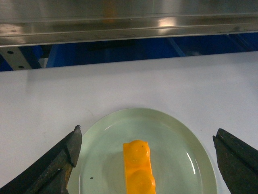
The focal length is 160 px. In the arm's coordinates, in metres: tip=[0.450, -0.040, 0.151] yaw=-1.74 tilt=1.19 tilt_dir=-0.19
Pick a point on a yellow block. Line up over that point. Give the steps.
Yellow block: pixel (139, 167)
Spot straight below the gripper: (140, 172)
Gap right in the picture ≈ -0.001 m
Gap up in the picture ≈ 0.004 m
Picture right, in the arm's axes = (cos(yaw), sin(yaw)) = (cos(-1.74), sin(-1.74)) = (-0.168, -0.986)
Picture up, in the arm's axes = (-sin(yaw), cos(yaw)) = (0.986, -0.168)
Move = gap right · picture right + gap up · picture up = -0.001 · (-0.168, -0.986) + 0.004 · (0.986, -0.168) = (0.004, 0.000) m
New position = tip + move = (0.450, -0.040) + (0.004, 0.000) = (0.454, -0.040) m
Distance to move = √(0.004² + 0.000²) = 0.004 m
Lined up already (within 0.02 m)? 0.004 < 0.02, so yes
